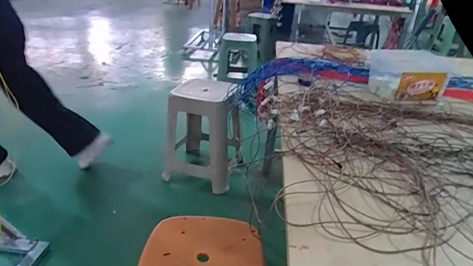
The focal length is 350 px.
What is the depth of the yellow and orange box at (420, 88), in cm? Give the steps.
Endpoints: (398, 84), (444, 85)
True size: about 13.0 cm
Size in the image = sqrt((444 - 398)^2 + (85 - 84)^2) = 46 px
Depth = focal length * true size / size in the image = 350 * 13.0 / 46 = 98.9 cm
